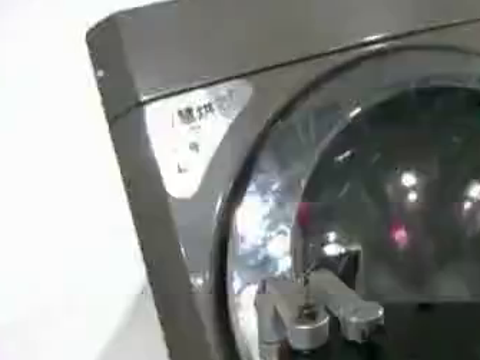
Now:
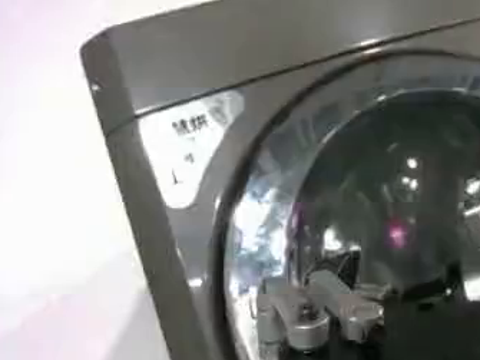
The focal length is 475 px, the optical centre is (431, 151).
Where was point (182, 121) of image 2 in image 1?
[188, 109]
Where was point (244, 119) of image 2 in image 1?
[251, 109]
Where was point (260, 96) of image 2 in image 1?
[268, 86]
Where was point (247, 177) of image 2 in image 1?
[251, 170]
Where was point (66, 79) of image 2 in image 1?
[68, 71]
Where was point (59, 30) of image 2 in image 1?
[63, 22]
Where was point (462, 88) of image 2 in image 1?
[471, 84]
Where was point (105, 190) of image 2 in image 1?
[104, 183]
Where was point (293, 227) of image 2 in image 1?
[296, 224]
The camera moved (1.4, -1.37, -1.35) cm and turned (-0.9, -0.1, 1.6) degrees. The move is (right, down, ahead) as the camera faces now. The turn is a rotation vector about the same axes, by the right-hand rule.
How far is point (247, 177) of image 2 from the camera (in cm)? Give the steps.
In image 1: (251, 170)
Lens distortion: small
With the camera's turn undone = (251, 170) rotated by (0.9, 0.1, -1.6) degrees = (253, 168)
Parallax in y = 168 - 177 = -9 px, too small to triangulate
Estimated depth ≈ 57.5 cm
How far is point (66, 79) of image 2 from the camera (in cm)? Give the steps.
In image 1: (68, 71)
Lens distortion: small
With the camera's turn undone = (68, 71) rotated by (0.9, 0.1, -1.6) degrees = (66, 74)
Parallax in y = 74 - 79 = -5 px, too small to triangulate
Estimated depth ≈ 141.5 cm
